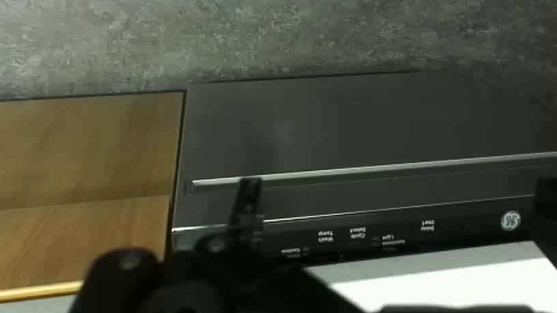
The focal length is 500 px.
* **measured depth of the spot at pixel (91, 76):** 45 in
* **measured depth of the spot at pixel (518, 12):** 48 in
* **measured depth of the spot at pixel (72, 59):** 44 in
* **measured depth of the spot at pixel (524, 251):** 17 in
